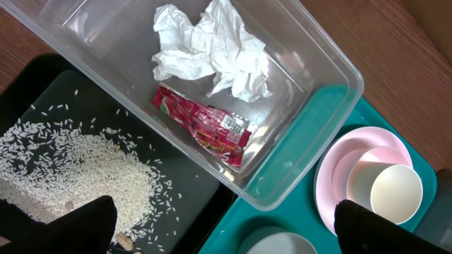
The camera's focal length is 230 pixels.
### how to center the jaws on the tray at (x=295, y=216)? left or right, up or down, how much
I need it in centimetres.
10.7 centimeters to the right, then 20.9 centimeters down

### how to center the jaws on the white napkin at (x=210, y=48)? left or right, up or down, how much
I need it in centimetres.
1.8 centimeters to the left, then 3.9 centimeters up

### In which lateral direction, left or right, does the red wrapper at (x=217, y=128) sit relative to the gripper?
Left

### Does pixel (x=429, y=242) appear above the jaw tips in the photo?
No

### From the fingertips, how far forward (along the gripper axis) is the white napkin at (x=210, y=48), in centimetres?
20.5 centimeters

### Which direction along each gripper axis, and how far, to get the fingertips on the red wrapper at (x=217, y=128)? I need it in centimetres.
1.3 centimeters to the left, then 6.2 centimeters down, then 20.4 centimeters forward

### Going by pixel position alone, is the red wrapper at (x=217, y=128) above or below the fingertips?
Above

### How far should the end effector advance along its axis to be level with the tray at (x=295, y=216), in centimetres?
19.0 centimeters

